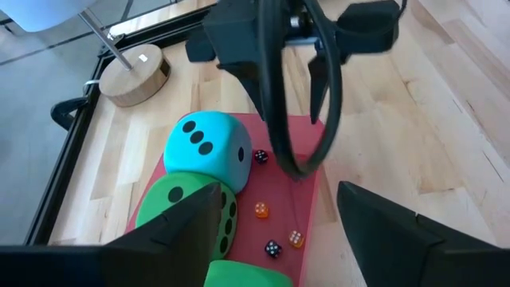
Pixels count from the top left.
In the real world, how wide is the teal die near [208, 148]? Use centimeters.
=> My estimate is 10.2 cm.
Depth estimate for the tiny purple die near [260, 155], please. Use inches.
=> Somewhere near 13.2 in.
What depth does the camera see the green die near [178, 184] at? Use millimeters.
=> Roughly 260 mm from the viewpoint.
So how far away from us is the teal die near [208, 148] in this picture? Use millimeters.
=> 274 mm.
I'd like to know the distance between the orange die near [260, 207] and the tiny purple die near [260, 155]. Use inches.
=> Around 2.7 in.
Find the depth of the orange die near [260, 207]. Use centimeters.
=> It's about 30.0 cm away.
